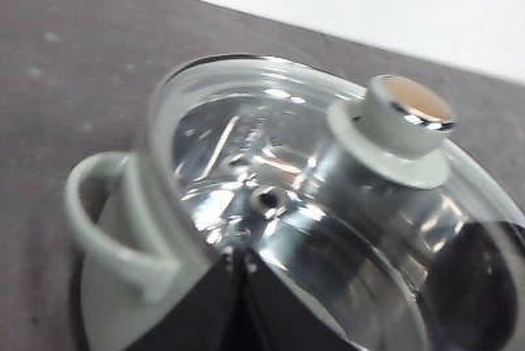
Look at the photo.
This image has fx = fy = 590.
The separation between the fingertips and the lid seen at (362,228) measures 31 cm.
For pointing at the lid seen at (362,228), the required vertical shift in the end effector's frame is down.
